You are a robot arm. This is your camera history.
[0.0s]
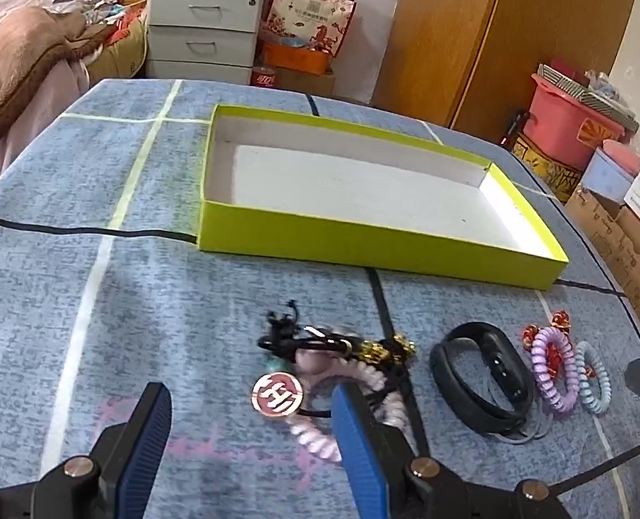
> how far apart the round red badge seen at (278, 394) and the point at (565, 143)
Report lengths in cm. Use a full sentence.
The straight-line distance between the round red badge seen at (278, 394) and the point at (565, 143) is 119.6 cm.
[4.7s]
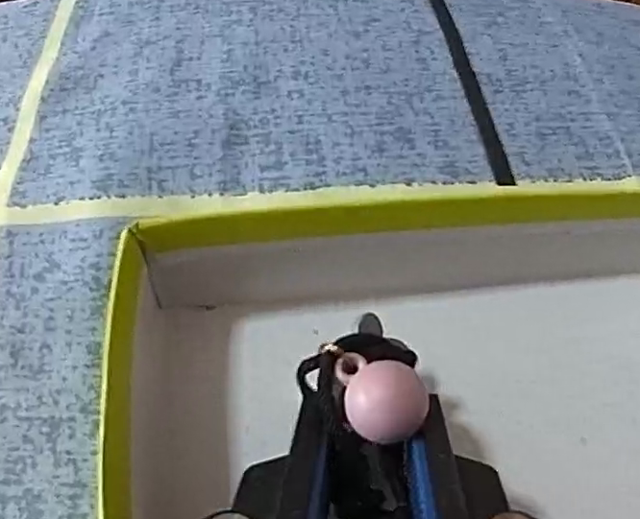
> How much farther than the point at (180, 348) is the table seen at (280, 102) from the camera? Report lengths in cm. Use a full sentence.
The table seen at (280, 102) is farther from the camera than the point at (180, 348) by 5.1 cm.
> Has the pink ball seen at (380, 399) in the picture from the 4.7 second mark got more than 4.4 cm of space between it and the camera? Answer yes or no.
Yes.
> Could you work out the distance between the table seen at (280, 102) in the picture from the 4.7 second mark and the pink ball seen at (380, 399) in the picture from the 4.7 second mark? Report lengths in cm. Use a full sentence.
Taking depth into account, the table seen at (280, 102) in the picture from the 4.7 second mark and the pink ball seen at (380, 399) in the picture from the 4.7 second mark are 11.8 cm apart.
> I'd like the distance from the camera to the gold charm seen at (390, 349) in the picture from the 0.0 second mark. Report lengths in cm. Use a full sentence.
The z-distance from the camera to the gold charm seen at (390, 349) in the picture from the 0.0 second mark is 18.8 cm.
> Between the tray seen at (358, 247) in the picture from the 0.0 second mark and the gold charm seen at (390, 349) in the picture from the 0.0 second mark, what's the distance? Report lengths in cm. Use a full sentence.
Between the tray seen at (358, 247) in the picture from the 0.0 second mark and the gold charm seen at (390, 349) in the picture from the 0.0 second mark, the distance is 6.5 cm.
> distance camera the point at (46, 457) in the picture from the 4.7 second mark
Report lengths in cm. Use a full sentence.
Seen from the camera, the point at (46, 457) in the picture from the 4.7 second mark lies at a depth of 12.1 cm.
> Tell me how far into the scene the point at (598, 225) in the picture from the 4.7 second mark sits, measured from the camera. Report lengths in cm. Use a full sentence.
Looking through the camera, the point at (598, 225) in the picture from the 4.7 second mark is about 14.0 cm away.
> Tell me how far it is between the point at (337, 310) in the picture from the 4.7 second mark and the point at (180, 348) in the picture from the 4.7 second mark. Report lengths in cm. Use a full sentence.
As the crow flies, the point at (337, 310) in the picture from the 4.7 second mark to the point at (180, 348) in the picture from the 4.7 second mark is 4.0 cm.
